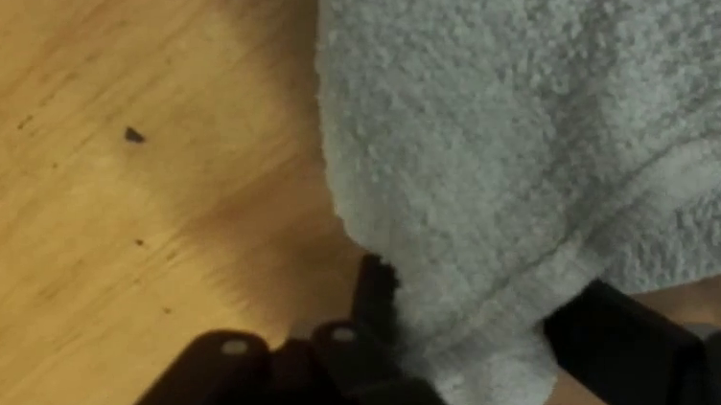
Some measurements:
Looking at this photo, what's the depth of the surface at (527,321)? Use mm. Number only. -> 152
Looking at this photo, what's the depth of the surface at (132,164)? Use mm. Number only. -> 162
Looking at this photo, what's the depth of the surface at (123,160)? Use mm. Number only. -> 162
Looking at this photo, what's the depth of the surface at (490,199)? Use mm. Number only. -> 148
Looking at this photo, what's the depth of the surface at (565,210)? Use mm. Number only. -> 147
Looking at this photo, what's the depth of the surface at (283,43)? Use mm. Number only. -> 146
